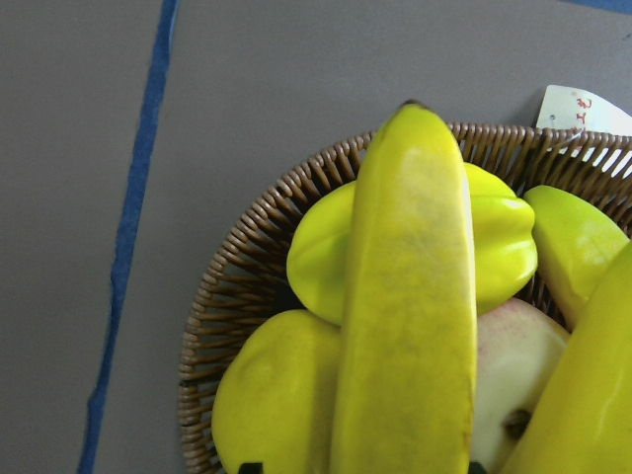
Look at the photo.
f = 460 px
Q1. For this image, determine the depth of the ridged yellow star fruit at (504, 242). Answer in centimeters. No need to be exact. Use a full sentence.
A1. The range from the camera to the ridged yellow star fruit at (504, 242) is 18 cm.

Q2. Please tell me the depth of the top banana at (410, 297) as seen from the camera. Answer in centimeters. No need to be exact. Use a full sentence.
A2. The z-distance from the camera to the top banana at (410, 297) is 13 cm.

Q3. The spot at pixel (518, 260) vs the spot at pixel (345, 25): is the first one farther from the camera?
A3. no

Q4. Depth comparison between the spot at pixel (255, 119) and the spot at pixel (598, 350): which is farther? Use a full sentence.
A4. Between the spot at pixel (255, 119) and the spot at pixel (598, 350), the object deeper in the scene is the spot at pixel (255, 119).

